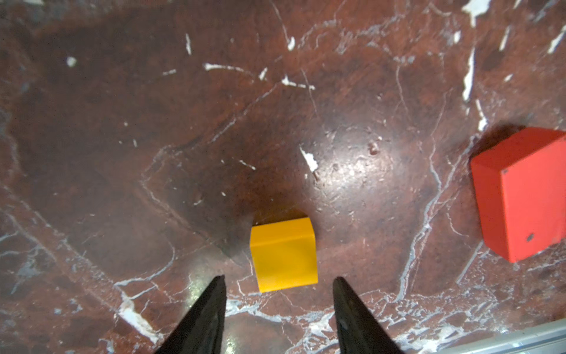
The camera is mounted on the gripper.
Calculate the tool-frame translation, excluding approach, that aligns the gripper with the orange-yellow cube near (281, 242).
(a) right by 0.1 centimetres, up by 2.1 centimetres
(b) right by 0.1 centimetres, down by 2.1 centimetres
a
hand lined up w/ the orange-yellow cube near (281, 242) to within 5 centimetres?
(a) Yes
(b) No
a
